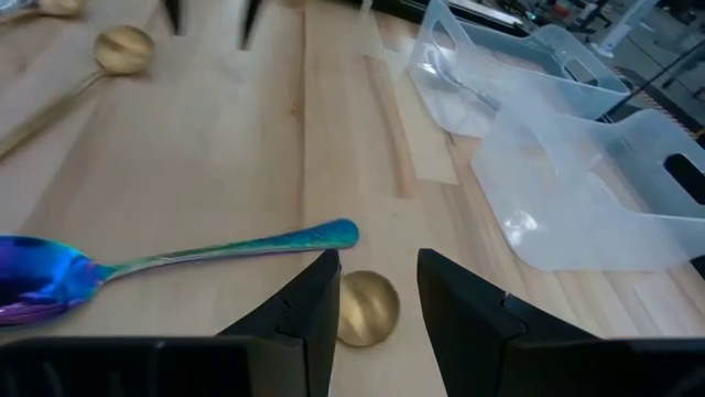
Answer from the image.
distance camera to pixel (336, 38) ... 399 mm.
farther item, pixel (399, 287) vs pixel (629, 250) ... Pixel (629, 250).
pixel (565, 294)/pixel (413, 41) closer to camera ... Pixel (565, 294).
distance camera to pixel (350, 229) ... 234 mm.
measured depth of pixel (673, 266) ... 338 mm.
